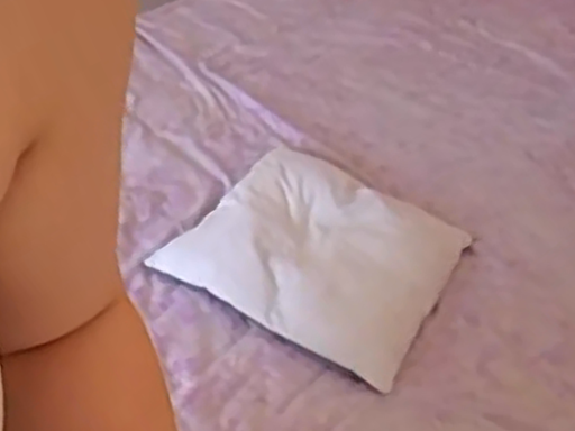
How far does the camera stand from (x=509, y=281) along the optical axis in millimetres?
1273

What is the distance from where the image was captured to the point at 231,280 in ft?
3.735

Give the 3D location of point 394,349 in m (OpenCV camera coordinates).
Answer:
(0.143, 0.179, 1.095)

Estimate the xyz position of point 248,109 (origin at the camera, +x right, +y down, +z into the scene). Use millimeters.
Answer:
(-76, -209, 1609)

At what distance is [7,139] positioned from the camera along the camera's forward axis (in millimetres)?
250

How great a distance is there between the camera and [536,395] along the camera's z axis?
3.552 feet

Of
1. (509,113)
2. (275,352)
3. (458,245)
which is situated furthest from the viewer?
(509,113)

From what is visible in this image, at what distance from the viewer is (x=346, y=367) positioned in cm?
107.1

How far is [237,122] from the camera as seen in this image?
62.19 inches

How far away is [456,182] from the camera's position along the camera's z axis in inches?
60.49

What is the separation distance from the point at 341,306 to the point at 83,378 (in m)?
0.782

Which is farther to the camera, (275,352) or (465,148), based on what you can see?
(465,148)

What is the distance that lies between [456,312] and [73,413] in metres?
0.921

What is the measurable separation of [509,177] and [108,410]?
131.2cm

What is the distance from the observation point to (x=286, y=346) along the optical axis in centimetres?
109.8

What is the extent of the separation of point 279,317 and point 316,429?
167mm

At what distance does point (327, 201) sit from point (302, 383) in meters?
0.320

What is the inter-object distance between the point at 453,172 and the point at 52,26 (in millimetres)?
1378

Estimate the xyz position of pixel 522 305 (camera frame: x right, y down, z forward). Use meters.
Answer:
(0.353, 0.136, 1.230)

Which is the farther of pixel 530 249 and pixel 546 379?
pixel 530 249

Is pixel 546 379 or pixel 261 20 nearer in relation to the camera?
pixel 546 379

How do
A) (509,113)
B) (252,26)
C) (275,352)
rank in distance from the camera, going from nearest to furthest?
(275,352), (509,113), (252,26)

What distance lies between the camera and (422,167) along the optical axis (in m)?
1.577
